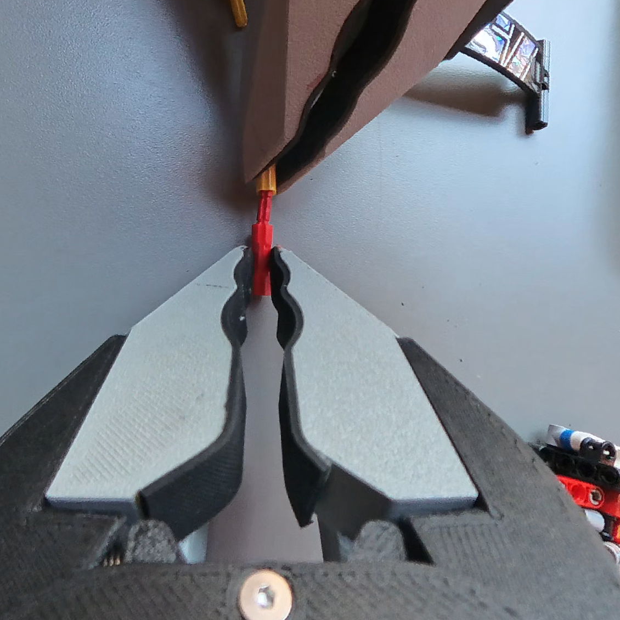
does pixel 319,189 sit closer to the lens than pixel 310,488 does no
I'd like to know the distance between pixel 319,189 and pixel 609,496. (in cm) 14.9 cm
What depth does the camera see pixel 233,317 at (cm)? 10.4 cm
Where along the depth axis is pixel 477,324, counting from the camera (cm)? 18.7 cm
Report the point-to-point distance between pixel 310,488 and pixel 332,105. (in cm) 11.1 cm
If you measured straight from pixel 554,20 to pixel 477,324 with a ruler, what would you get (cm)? 15.4 cm
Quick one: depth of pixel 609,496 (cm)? 17.0 cm
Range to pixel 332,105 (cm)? 13.5 cm
